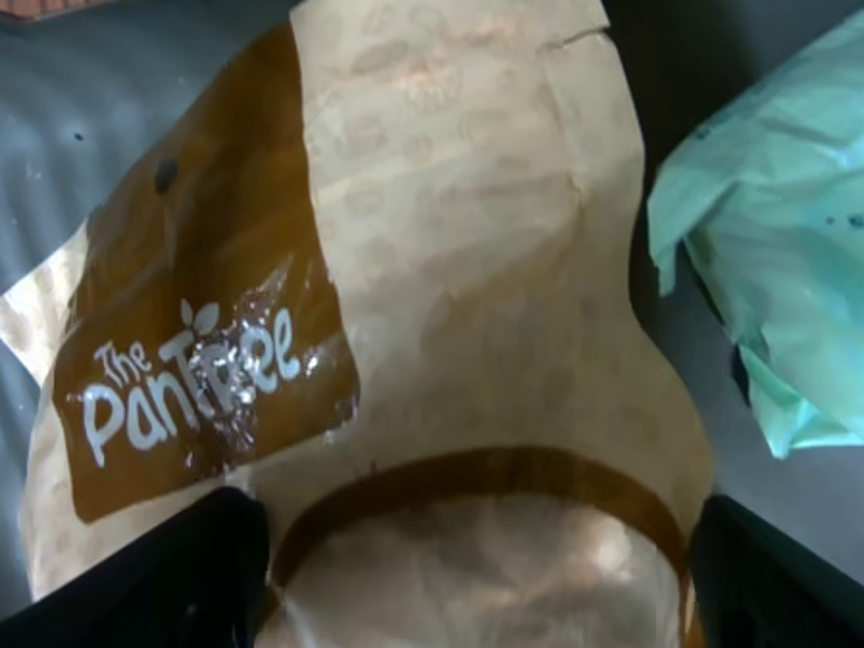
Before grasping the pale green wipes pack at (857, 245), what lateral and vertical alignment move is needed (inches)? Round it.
2 inches to the right, 2 inches up
